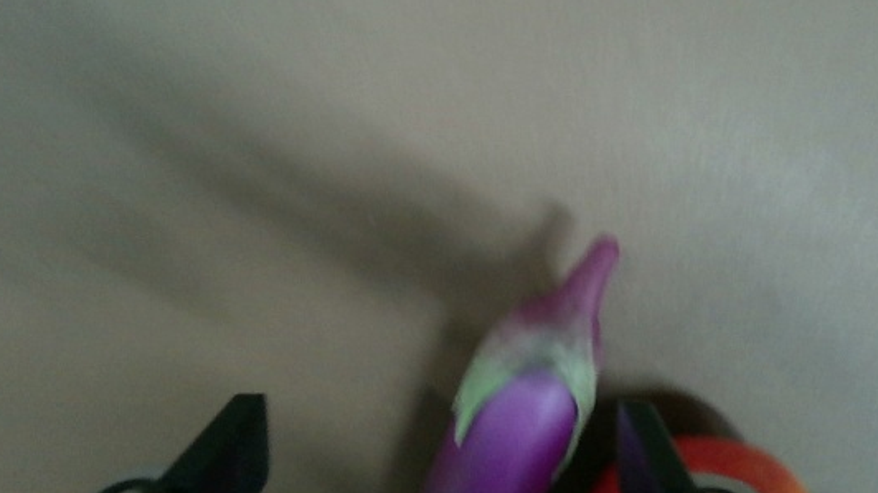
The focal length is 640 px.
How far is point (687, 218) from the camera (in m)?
0.202
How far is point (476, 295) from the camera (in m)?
0.205
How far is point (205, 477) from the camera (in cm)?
11.8
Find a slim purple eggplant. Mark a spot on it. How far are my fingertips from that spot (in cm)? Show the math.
Where the fingertips would meet: pixel (443, 439), depth ≈ 16.4 cm
Slim purple eggplant: pixel (528, 388), depth ≈ 16.4 cm
Forward = object depth − fingertip depth = 16.4 − 16.4 = 0.0 cm
Right of the fingertips ≈ 2.2 cm
Down from the fingertips ≈ -1.3 cm
Distance = √(forward² + right² + down²) = √(0.0² + 2.2² + (-1.3)²) = 2.6 cm
